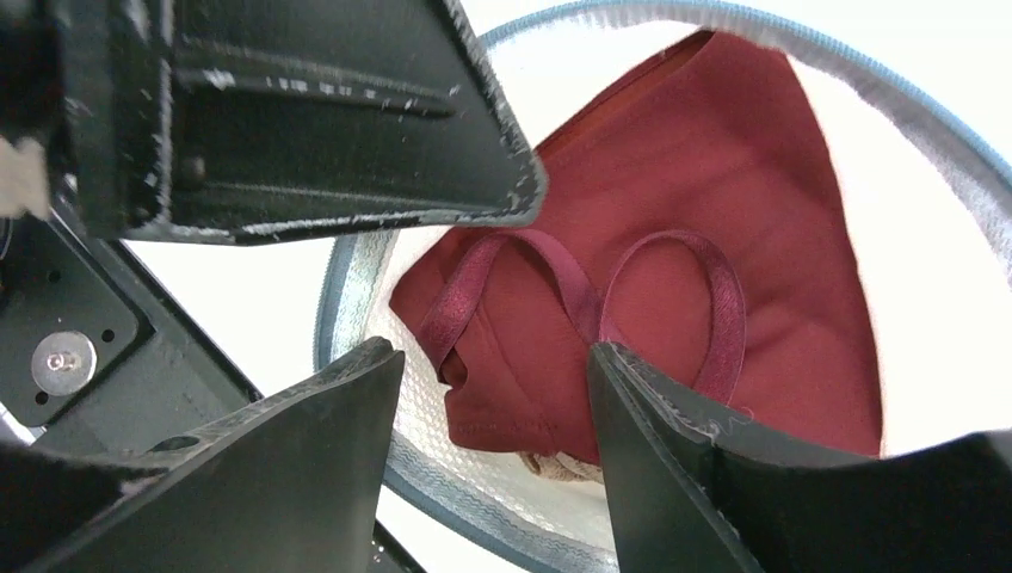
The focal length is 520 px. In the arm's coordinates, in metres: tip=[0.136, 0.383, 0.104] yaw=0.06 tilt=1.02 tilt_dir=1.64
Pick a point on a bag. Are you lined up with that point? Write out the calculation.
Bag: pixel (686, 161)
Going straight down, the gripper lands at: (494, 351)
Gap right in the image ~ 0.072 m
Gap up in the image ~ 0.070 m
Image right, in the arm's axes = (cos(yaw), sin(yaw)) = (cos(0.06), sin(0.06)) = (0.998, 0.060)
Image up, in the arm's axes = (-sin(yaw), cos(yaw)) = (-0.060, 0.998)
Move = gap right * image right + gap up * image up = 0.072 * (0.998, 0.060) + 0.070 * (-0.060, 0.998) = (0.068, 0.074) m
Goal = tip + move = (0.136, 0.383) + (0.068, 0.074) = (0.204, 0.457) m
Distance to move = sqrt(0.068**2 + 0.074**2) = 0.100 m
Lined up (within 0.02 m)? 0.100 >= 0.02, so no
